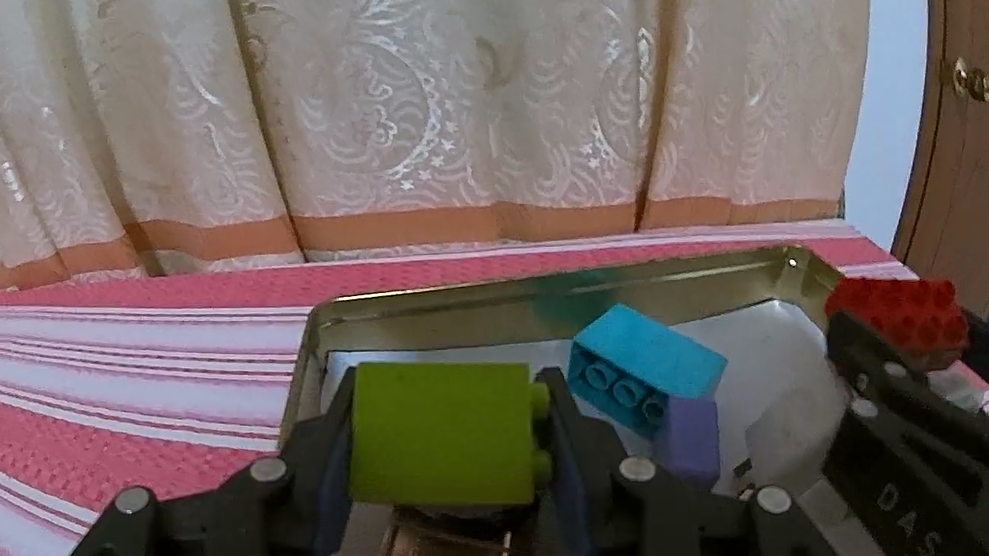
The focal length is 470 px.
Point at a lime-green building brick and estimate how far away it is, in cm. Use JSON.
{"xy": [442, 435], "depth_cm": 9.2}
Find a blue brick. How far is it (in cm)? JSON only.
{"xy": [626, 366], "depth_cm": 18.5}
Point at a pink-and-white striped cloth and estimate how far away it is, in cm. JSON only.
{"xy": [159, 397], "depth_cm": 22.7}
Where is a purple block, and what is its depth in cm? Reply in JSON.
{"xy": [686, 442], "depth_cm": 13.8}
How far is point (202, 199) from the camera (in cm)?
32.2
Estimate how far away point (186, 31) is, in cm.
24.7
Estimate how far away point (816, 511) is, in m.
0.115
